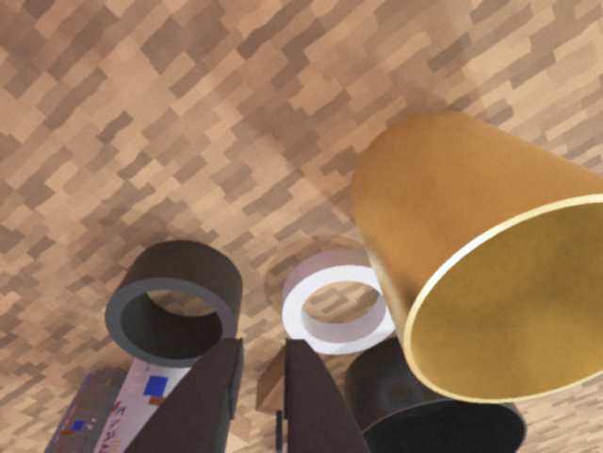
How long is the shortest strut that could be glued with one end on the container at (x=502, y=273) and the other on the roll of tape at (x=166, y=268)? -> 10.9cm
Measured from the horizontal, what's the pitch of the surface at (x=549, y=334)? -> 90 degrees
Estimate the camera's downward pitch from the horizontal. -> 59 degrees
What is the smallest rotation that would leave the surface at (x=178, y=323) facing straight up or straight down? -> 90 degrees
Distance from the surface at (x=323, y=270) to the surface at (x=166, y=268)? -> 11.8cm
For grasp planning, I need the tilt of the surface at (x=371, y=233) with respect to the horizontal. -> 90 degrees
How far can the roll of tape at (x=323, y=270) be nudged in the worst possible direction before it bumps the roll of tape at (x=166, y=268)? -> 3.6cm
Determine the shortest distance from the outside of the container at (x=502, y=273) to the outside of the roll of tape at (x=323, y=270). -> 1.2cm
